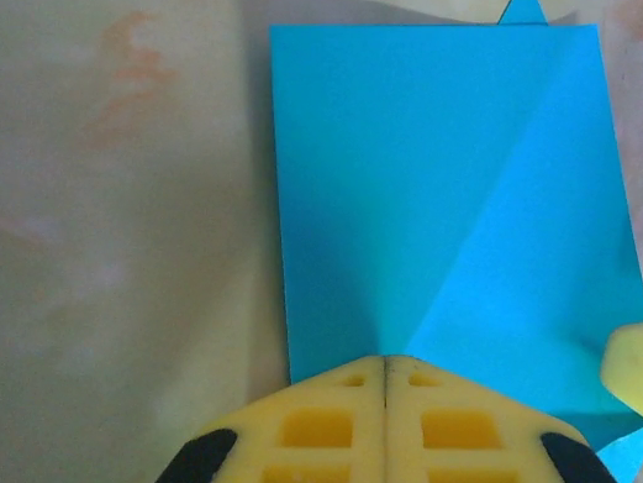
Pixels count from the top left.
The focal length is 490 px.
* **side shift to align with the paper at x=431, y=142:** right 0.8 centimetres
* **remaining stroke from the fingertips to the paper at x=431, y=142:** 1.6 centimetres
